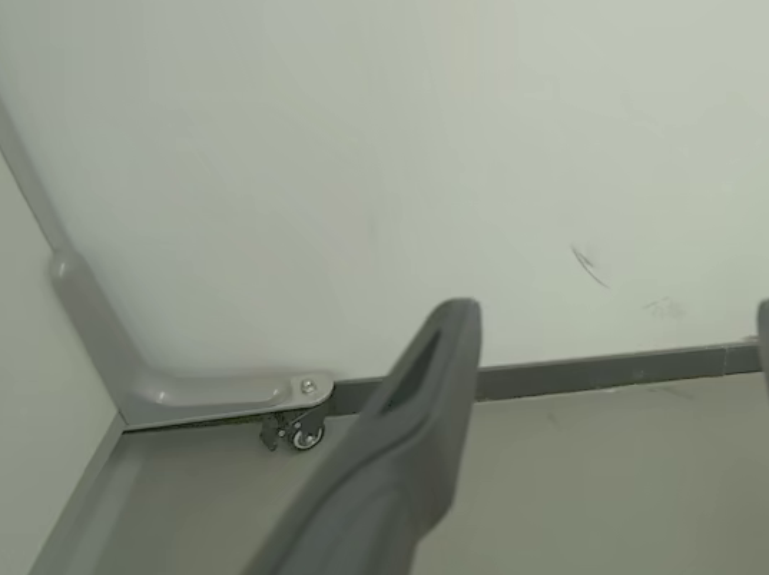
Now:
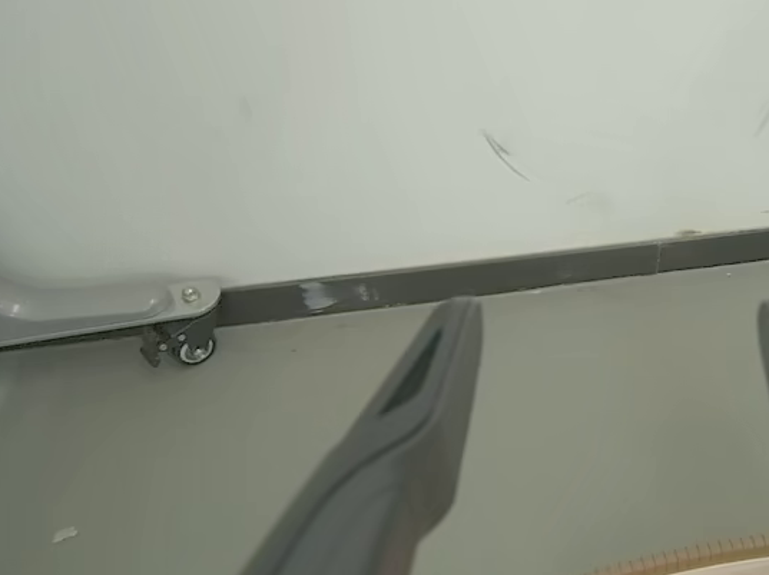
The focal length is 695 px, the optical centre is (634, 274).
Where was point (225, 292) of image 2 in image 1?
[337, 384]
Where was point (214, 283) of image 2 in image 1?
[328, 377]
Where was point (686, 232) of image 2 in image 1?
[752, 337]
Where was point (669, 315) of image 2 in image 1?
[736, 416]
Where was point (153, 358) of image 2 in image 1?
[271, 443]
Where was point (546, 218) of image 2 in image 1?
[623, 322]
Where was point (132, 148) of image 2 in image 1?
[272, 258]
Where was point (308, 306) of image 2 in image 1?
hidden
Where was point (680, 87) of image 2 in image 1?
[748, 208]
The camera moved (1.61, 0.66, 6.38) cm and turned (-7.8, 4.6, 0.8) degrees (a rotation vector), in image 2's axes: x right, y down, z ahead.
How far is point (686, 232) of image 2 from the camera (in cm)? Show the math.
In image 1: (752, 337)
Lens distortion: small
Without the rotation = (752, 337) rotated by (7.8, -4.6, -0.8) degrees = (695, 241)
Disparity in x = 695 − 686 = 9 px, too small to triangulate
Depth by eye ≈ 76.6 cm
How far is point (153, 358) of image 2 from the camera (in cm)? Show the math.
In image 1: (271, 443)
Lens distortion: too large to triangulate
Depth by eye ≈ 63.2 cm
